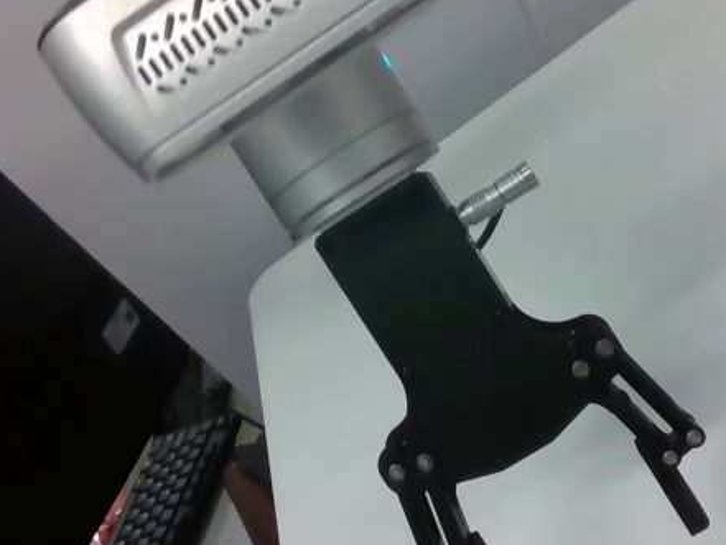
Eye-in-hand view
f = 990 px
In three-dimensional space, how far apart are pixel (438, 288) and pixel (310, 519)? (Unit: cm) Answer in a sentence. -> A string stretched from pixel (438, 288) to pixel (310, 519) would measure 29.6 cm.
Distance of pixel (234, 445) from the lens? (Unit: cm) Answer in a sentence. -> The range from the camera to pixel (234, 445) is 103.0 cm.
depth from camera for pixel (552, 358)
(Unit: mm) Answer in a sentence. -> In camera coordinates, pixel (552, 358) has a depth of 299 mm.
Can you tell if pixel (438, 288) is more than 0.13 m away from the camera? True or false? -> True
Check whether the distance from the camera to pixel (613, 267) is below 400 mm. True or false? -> False
